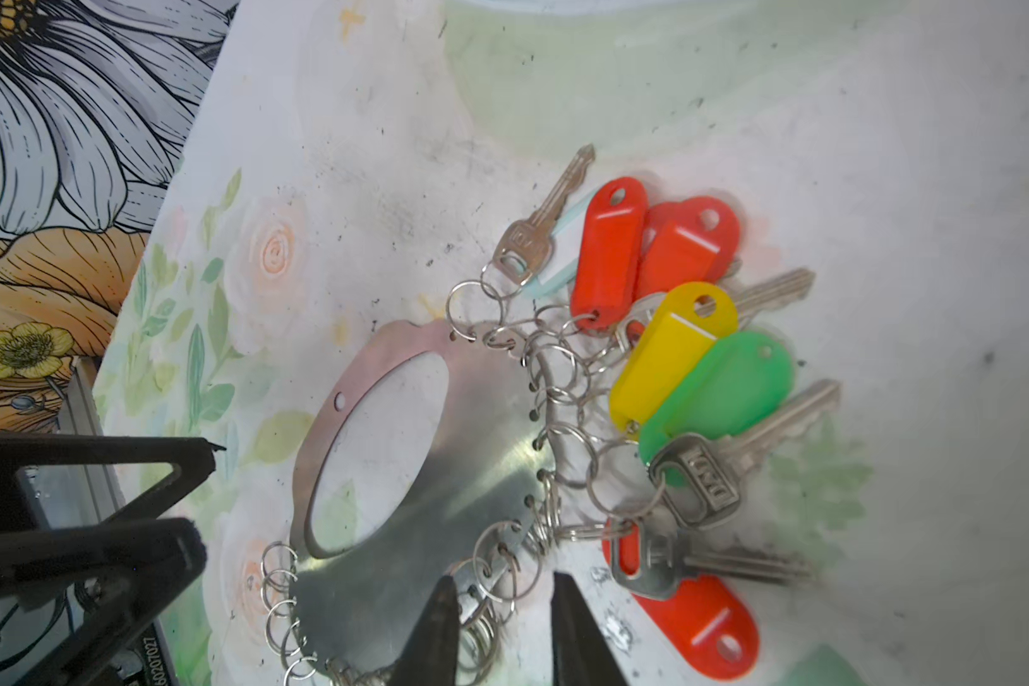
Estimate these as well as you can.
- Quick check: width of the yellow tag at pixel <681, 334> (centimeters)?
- 1.7 cm
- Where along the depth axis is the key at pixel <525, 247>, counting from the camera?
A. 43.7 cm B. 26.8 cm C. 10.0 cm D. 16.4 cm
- D. 16.4 cm
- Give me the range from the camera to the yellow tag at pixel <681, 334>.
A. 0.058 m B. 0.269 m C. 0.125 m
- C. 0.125 m
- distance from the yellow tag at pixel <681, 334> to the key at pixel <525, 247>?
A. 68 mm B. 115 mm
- A. 68 mm
